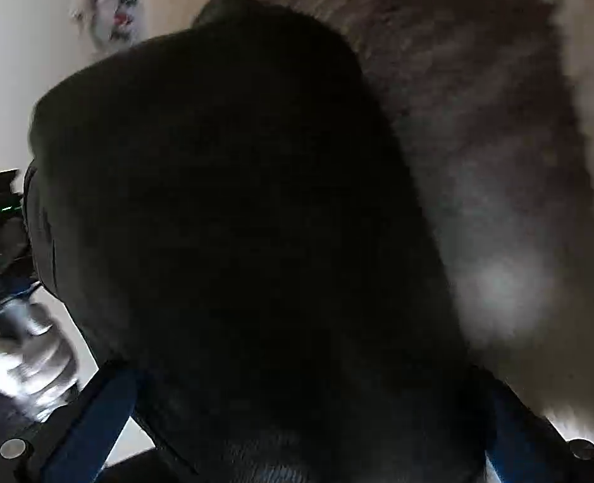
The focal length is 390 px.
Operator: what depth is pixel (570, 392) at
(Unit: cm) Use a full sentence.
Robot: In this image, the depth of pixel (570, 392) is roughly 9.6 centimeters.
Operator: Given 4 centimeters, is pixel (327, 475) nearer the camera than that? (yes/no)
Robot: No.
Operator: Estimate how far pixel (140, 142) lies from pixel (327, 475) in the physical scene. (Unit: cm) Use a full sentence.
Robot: The distance separating pixel (327, 475) and pixel (140, 142) is roughly 11.2 centimeters.
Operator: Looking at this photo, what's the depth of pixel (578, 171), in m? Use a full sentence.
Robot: In camera coordinates, pixel (578, 171) has a depth of 0.080 meters.
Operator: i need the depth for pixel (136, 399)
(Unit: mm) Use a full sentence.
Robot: Looking through the camera, pixel (136, 399) is about 109 millimeters away.
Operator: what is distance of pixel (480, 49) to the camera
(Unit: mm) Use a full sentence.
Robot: Pixel (480, 49) sits 93 millimeters from the camera.
